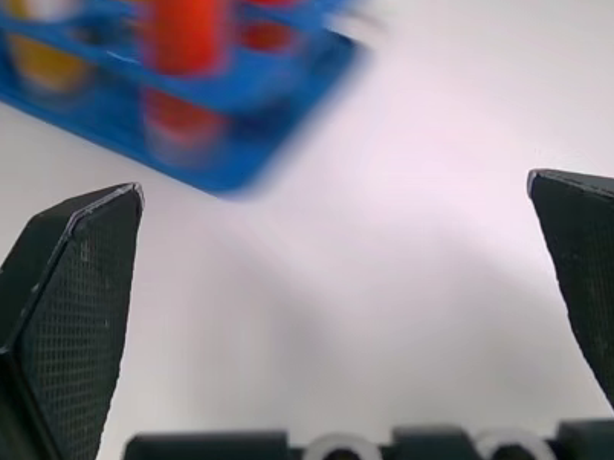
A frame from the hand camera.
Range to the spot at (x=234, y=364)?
181mm.
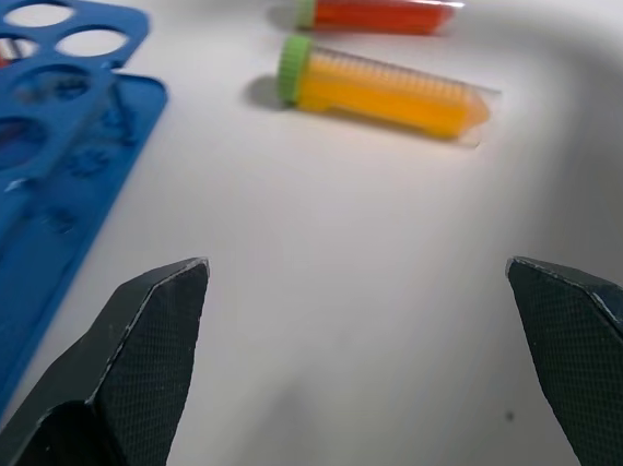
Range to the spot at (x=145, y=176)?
195mm.
